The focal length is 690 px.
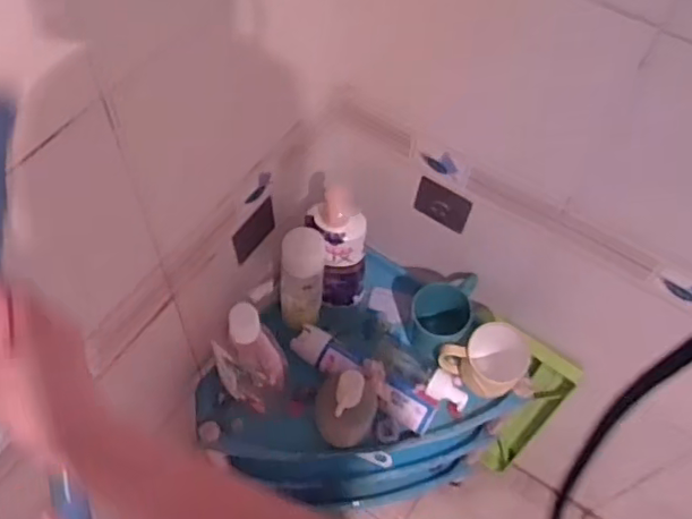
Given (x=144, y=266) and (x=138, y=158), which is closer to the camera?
(x=138, y=158)

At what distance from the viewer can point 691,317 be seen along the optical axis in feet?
2.732

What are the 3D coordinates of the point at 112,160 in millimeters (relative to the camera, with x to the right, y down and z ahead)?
(-198, -84, 584)

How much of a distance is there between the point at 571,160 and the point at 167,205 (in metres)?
0.437

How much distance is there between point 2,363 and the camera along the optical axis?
0.394 m

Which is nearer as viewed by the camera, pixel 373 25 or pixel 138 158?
pixel 138 158

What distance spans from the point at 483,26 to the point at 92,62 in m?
0.413

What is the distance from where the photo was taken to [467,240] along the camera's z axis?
98.5 centimetres

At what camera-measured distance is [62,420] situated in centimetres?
39.4

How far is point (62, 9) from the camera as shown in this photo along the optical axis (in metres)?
0.470

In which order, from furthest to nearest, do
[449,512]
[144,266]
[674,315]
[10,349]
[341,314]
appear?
[449,512]
[341,314]
[674,315]
[144,266]
[10,349]

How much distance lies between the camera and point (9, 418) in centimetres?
38.8

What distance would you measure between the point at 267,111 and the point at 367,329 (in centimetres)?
38.9

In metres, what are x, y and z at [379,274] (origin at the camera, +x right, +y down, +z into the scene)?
(0.054, 0.024, 1.089)

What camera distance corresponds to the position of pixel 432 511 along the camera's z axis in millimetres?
1388

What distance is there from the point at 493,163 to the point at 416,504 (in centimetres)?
82.4

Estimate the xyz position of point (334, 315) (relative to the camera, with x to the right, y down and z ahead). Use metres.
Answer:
(-0.017, 0.084, 1.036)

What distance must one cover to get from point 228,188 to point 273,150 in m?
0.084

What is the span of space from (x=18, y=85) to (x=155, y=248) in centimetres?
28.1

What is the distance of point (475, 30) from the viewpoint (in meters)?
0.739

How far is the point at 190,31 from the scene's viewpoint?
58.4 cm

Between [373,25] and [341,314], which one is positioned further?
[341,314]

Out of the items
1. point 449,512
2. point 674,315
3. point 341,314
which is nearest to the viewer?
point 674,315
